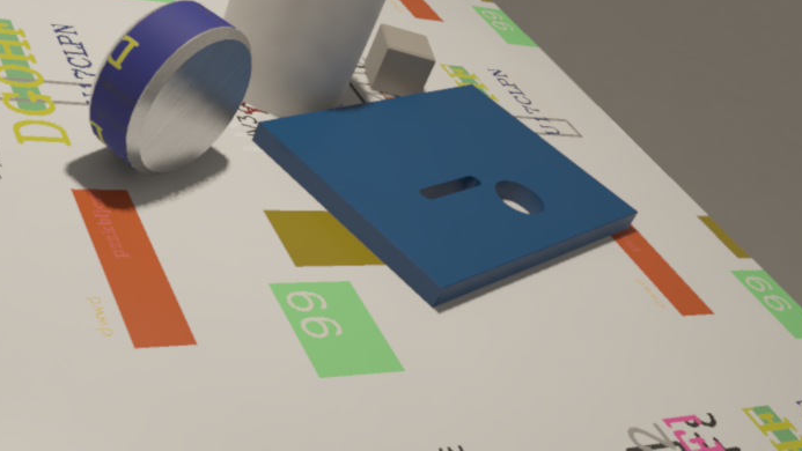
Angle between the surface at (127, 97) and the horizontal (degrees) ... 78
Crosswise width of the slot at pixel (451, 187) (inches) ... 0.4
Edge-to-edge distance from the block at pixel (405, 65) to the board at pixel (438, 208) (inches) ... 0.2
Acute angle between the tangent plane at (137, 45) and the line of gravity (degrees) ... 42
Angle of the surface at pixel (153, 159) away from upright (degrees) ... 0
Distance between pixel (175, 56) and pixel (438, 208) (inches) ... 7.0
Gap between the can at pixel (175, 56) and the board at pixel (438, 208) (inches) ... 1.2
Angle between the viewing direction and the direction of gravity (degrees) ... 59
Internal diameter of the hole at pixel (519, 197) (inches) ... 1.3
